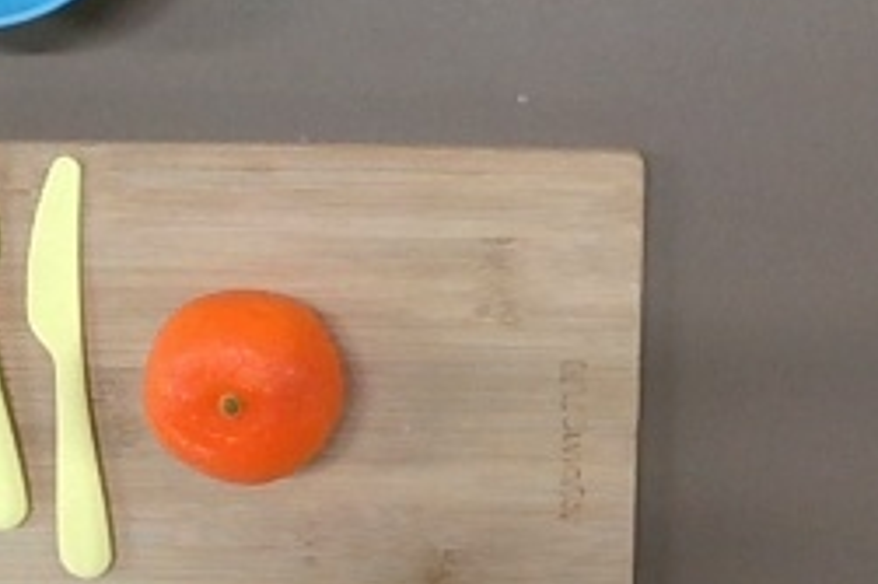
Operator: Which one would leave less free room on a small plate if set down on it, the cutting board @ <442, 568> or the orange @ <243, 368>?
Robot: the cutting board
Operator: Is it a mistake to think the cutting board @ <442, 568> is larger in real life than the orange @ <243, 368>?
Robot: no
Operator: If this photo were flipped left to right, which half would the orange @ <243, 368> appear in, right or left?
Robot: right
